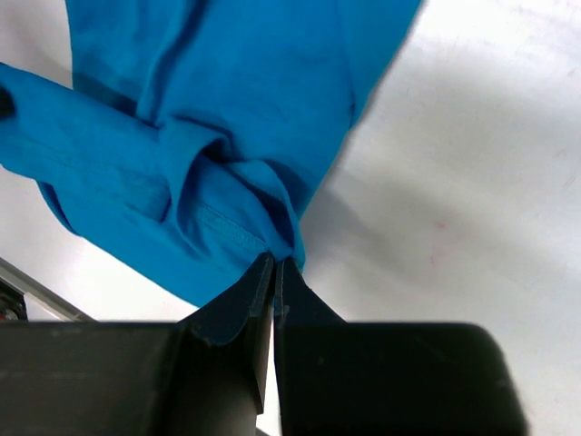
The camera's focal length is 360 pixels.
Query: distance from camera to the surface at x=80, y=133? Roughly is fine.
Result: 208 mm.
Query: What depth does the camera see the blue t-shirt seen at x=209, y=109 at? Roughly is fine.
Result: 198 mm.
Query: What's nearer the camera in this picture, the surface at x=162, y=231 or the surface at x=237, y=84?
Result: The surface at x=237, y=84.
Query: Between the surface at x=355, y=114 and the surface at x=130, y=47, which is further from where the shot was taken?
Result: The surface at x=130, y=47.
